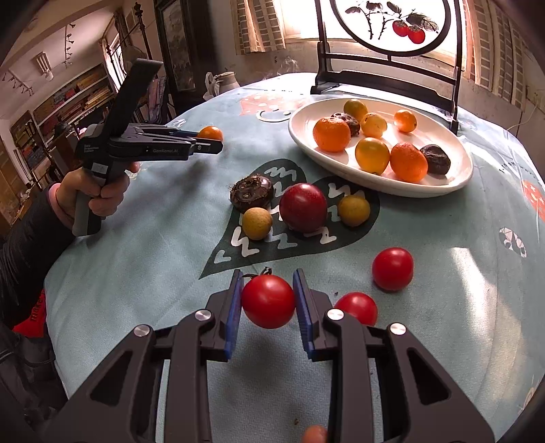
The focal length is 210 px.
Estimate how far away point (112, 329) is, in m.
0.127
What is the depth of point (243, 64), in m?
1.179
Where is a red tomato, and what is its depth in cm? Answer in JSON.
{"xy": [268, 301], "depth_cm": 9.7}
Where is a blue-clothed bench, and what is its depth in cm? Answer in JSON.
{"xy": [143, 259], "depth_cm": 17.8}
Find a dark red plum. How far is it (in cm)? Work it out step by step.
Pixel: (303, 207)
Edges: (303, 183), (303, 234)
Span in the image = 234 - 183 = 51 px
True span ~ 4.0 cm
Distance from the camera = focal length * true span / span in the image = 210 * 4.0 / 51 = 16.5 cm
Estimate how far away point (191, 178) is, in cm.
25.6
